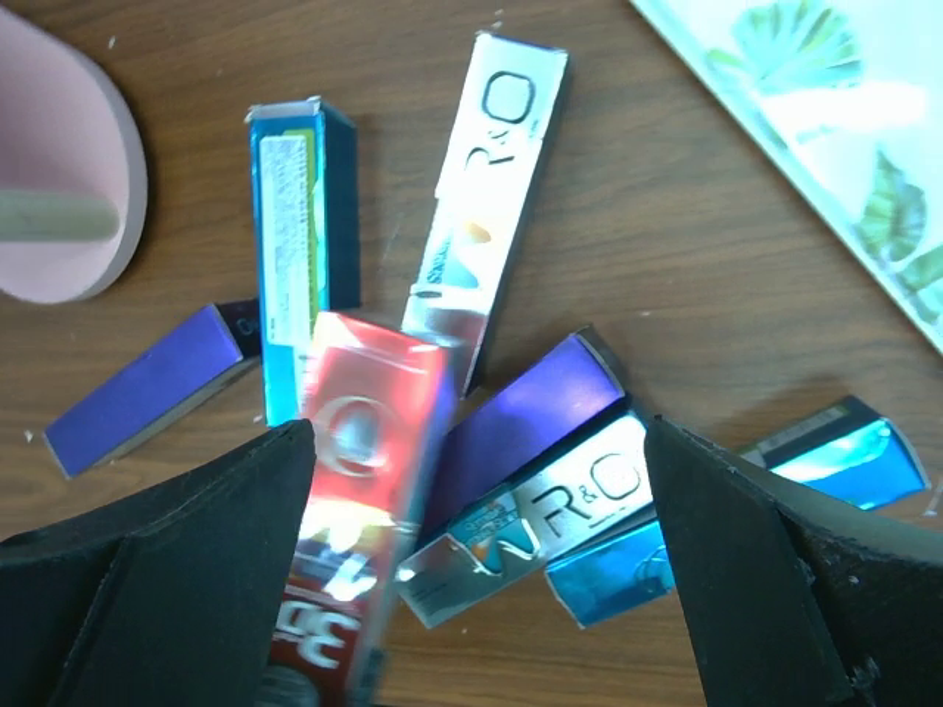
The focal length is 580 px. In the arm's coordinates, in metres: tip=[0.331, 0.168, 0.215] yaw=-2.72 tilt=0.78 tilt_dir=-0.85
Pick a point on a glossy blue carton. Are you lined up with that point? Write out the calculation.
Glossy blue carton: at (846, 452)
Going straight down, the gripper lands at: (566, 357)
Offset right in the image ~ 0.131 m
Offset up in the image ~ -0.041 m
Image right, in the arm's axes = (cos(yaw), sin(yaw)) = (cos(-2.72), sin(-2.72)) = (-0.912, -0.409)
Image up, in the arm's axes = (-sin(yaw), cos(yaw)) = (0.409, -0.912)
Move = offset right * image right + offset up * image up = 0.131 * (-0.912, -0.409) + (-0.041) * (0.409, -0.912) = (-0.136, -0.016) m
Goal = tip + move = (0.331, 0.168) + (-0.136, -0.016) = (0.195, 0.152) m
Length of the move = sqrt((-0.136)**2 + (-0.016)**2) = 0.137 m
Lined up (within 0.02 m)? 0.137 >= 0.02, so no
